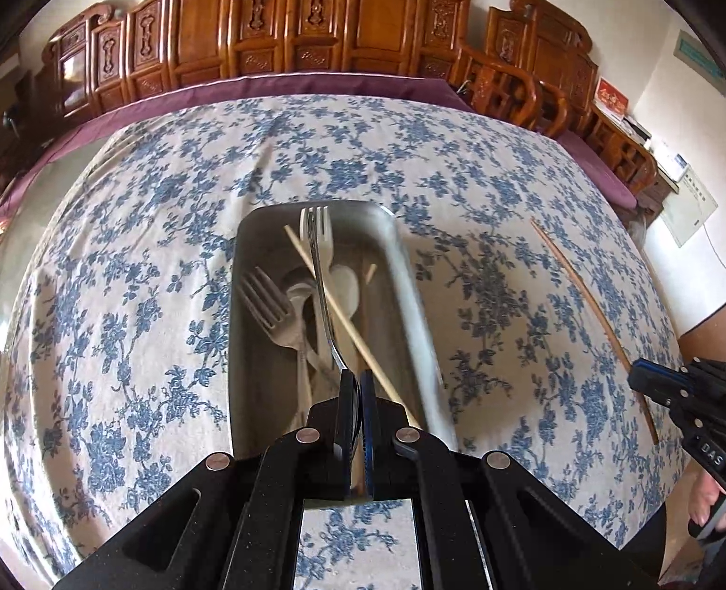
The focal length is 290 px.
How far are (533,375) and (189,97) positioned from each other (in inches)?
45.47

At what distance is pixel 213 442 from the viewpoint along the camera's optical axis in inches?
6.53

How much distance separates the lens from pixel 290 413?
18.6cm

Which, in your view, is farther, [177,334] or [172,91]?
[172,91]

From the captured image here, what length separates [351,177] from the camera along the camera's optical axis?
323 mm

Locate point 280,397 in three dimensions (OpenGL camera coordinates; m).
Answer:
(-0.059, -0.072, -0.191)

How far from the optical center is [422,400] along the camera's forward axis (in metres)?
0.193

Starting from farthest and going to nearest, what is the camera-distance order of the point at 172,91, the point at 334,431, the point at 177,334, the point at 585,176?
1. the point at 172,91
2. the point at 585,176
3. the point at 177,334
4. the point at 334,431

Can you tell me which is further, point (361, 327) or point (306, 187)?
point (306, 187)

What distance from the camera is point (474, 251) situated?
0.288 m

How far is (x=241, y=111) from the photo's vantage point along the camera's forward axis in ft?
1.325

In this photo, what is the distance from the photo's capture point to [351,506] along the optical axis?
0.158 metres

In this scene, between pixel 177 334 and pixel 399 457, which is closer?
pixel 399 457

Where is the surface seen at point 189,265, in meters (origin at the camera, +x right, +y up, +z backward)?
(-0.163, 0.030, -0.237)

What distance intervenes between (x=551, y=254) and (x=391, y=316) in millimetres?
240

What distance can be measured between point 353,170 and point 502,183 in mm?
223

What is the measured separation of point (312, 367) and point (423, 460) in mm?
126

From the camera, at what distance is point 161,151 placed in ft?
1.083

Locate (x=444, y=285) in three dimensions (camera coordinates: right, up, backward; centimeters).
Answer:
(7.5, 0.9, -26.0)

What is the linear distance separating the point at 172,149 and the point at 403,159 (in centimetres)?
34.9

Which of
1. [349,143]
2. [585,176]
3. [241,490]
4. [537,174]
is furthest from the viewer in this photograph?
[585,176]

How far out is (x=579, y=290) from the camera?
28.9cm

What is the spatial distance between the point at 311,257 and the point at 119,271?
0.212 m
